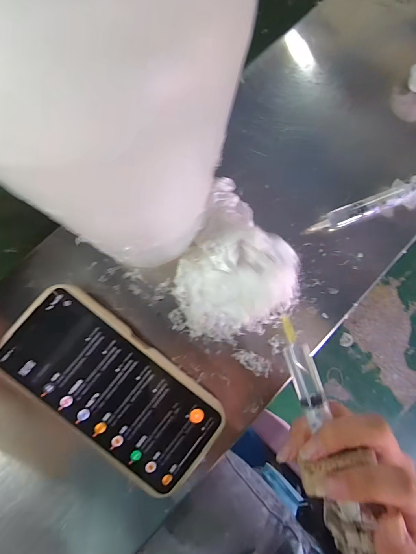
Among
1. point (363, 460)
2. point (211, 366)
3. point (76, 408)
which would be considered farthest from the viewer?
point (211, 366)

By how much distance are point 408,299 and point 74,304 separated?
119.6 centimetres

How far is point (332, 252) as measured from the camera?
11.08 inches

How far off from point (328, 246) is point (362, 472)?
7.16 inches

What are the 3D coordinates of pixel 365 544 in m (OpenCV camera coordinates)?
(0.088, 0.150, 0.172)

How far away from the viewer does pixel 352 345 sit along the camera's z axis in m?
1.046

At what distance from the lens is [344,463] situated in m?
0.171

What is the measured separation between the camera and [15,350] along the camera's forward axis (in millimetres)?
226

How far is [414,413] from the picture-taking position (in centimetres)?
107.2

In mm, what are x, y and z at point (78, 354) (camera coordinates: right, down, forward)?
(-98, 59, 232)

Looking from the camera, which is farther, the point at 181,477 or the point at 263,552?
the point at 263,552

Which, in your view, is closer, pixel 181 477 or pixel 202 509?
pixel 181 477

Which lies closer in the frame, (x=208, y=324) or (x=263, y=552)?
(x=208, y=324)

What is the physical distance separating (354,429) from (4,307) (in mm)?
277

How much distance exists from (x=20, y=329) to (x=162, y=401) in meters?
0.120

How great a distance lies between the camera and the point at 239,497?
373mm

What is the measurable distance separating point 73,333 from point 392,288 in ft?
3.741

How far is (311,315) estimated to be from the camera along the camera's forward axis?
0.275 m

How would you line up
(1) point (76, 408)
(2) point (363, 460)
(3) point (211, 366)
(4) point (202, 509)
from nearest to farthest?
1. (2) point (363, 460)
2. (1) point (76, 408)
3. (3) point (211, 366)
4. (4) point (202, 509)

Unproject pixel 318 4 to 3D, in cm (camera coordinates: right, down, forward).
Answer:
(11.5, -28.1, 30.2)

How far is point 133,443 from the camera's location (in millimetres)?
233

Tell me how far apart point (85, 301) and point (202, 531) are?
11.66 inches

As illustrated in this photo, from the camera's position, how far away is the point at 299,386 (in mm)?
201
